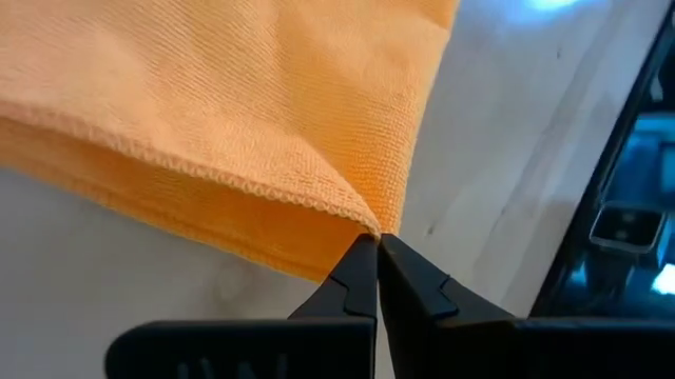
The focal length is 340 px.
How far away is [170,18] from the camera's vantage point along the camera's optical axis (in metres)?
0.122

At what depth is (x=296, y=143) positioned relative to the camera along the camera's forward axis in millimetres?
131

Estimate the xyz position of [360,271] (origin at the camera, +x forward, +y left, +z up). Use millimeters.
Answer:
(77, -4, -18)

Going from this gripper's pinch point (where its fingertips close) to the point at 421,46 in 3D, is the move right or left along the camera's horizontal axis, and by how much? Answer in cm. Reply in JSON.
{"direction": "right", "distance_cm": 2.8}

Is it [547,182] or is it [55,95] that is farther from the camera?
[547,182]

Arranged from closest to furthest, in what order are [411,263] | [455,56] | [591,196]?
1. [411,263]
2. [455,56]
3. [591,196]

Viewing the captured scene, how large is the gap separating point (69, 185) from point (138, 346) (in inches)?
4.17

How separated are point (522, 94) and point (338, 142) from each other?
7.44 inches

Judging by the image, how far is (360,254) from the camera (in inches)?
3.42

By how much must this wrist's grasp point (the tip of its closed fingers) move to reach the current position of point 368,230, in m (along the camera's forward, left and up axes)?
(0.004, 0.001, 0.007)

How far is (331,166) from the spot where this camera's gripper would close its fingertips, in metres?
0.039

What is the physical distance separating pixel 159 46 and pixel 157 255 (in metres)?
0.077

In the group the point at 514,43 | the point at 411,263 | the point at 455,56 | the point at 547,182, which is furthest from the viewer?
the point at 547,182

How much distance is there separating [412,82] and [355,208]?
7.0cm

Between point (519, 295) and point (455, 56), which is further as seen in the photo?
point (519, 295)

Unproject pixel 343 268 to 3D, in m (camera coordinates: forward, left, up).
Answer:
(0.078, -0.001, -0.017)

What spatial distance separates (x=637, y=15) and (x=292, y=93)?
42.9 cm

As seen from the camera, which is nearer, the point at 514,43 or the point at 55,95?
the point at 55,95

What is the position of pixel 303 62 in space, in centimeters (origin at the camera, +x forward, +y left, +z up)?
(14.5, 1.6, 5.6)

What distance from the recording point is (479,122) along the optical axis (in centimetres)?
22.8

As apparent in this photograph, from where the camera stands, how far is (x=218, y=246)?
132 millimetres

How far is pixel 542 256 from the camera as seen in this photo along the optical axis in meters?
0.286

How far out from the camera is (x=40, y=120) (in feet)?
0.315

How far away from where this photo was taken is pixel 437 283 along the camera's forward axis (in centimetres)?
7.1

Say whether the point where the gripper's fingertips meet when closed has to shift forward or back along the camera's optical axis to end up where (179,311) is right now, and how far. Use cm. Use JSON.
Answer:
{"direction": "forward", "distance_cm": 2.5}

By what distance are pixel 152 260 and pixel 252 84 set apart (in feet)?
0.256

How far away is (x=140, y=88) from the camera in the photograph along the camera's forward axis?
0.372 ft
